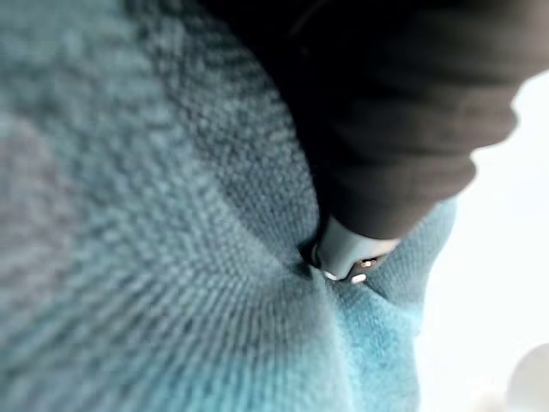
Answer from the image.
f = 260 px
From the camera, how far is the spot at pixel (92, 217)?
a: 0.05 m b: 0.03 m
a
What distance is the spot at pixel (205, 208) from the camera at?
a: 0.02 m b: 0.04 m c: 0.06 m
c
distance camera the spot at pixel (392, 326)
a: 0.03 m b: 0.05 m c: 0.10 m d: 0.07 m
c
Out of the spot at pixel (256, 239) and the spot at pixel (419, 299), which is closer in?
a: the spot at pixel (256, 239) b: the spot at pixel (419, 299)
a
Tell me the distance from the viewpoint to the spot at pixel (414, 355).
a: 0.18 m b: 0.11 m
b
